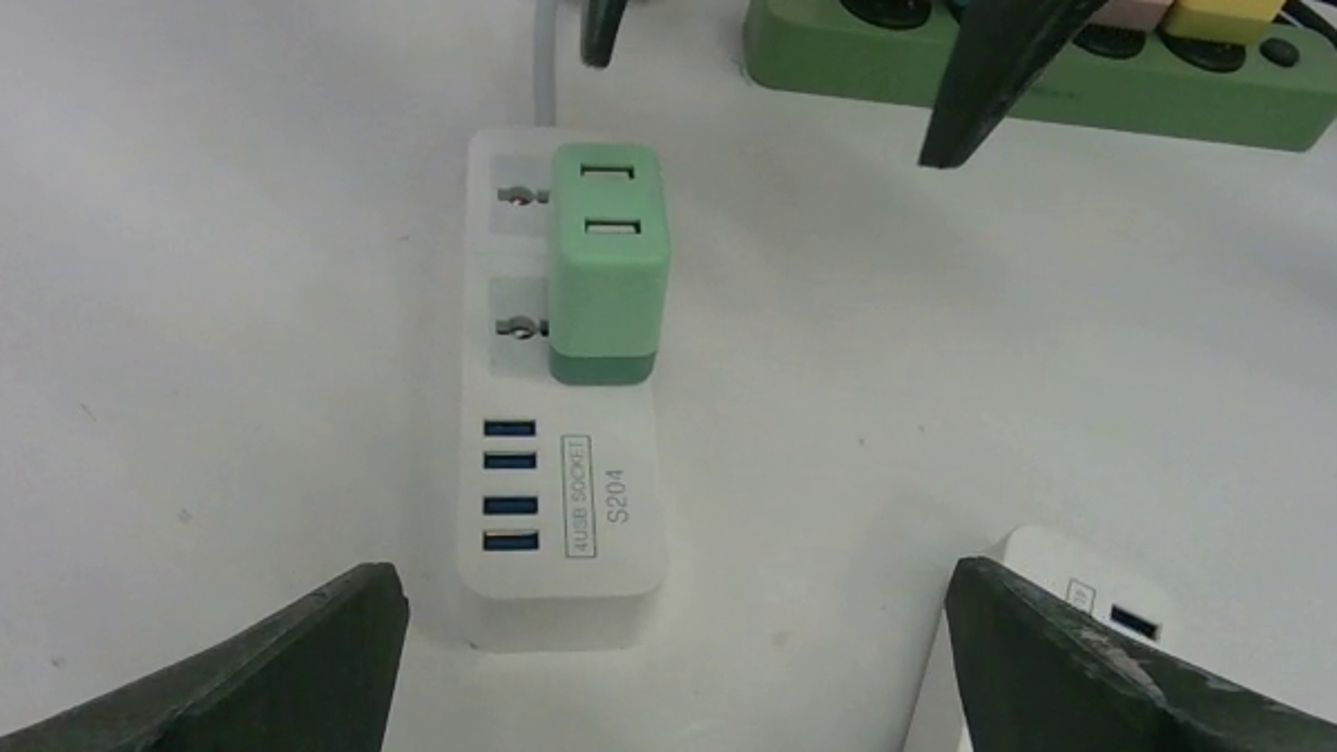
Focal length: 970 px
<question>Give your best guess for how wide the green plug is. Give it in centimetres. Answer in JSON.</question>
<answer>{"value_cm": 2.5}</answer>
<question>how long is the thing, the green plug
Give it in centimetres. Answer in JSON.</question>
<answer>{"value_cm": 5.8}</answer>
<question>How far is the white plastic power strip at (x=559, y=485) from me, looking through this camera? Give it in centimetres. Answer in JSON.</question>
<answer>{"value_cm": 23.0}</answer>
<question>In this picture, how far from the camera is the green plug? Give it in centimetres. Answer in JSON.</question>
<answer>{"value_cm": 21.0}</answer>
